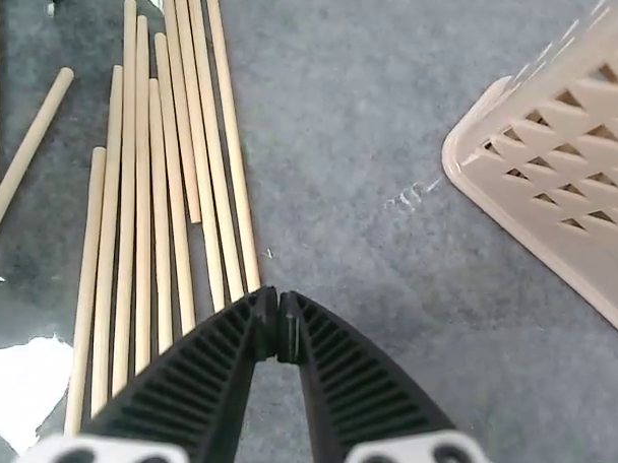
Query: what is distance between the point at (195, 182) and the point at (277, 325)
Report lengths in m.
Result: ~0.103 meters.
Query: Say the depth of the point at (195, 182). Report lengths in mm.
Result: ~204 millimeters.
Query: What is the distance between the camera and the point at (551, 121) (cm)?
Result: ~15.7 centimeters.
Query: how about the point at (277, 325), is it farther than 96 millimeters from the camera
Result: Yes.
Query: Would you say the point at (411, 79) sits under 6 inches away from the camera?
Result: No.
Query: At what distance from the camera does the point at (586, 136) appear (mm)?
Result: ~151 millimeters.
